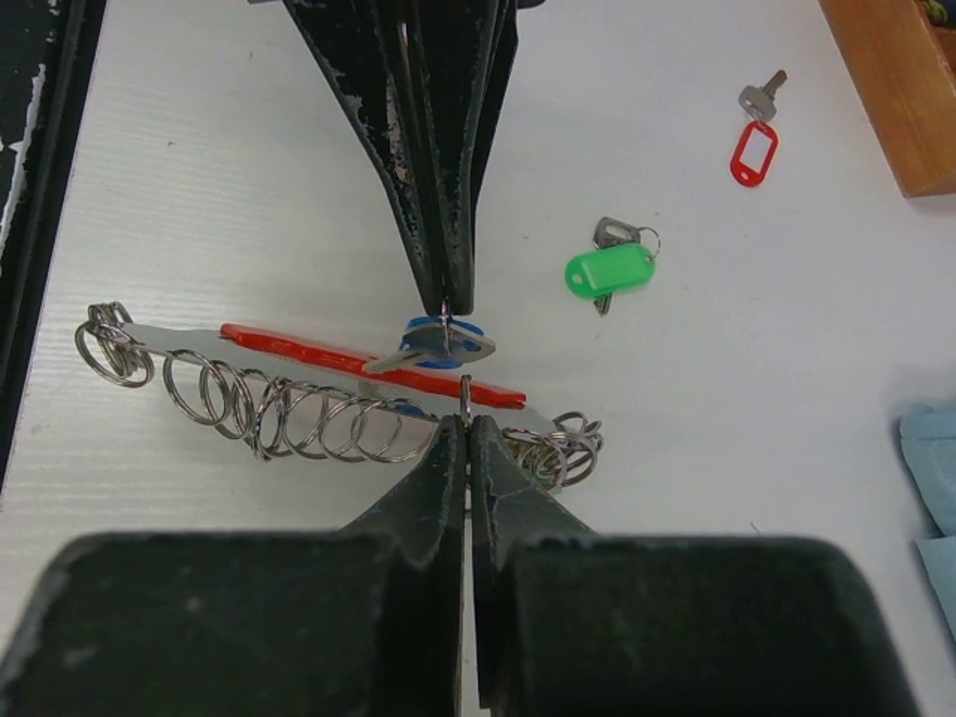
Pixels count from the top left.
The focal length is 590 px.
[request] I'd like the distance from the camera to the red strip at (306, 351). Use meters.
[reply] 0.228 m
[request] Tell me which of the green-tagged key at (622, 268) and the red-tagged key at (755, 150) is more distant from the lens.
[reply] the red-tagged key
[request] Is the breadth of the green-tagged key at (622, 268) smaller than 0.033 m? Answer yes or no.
[reply] yes
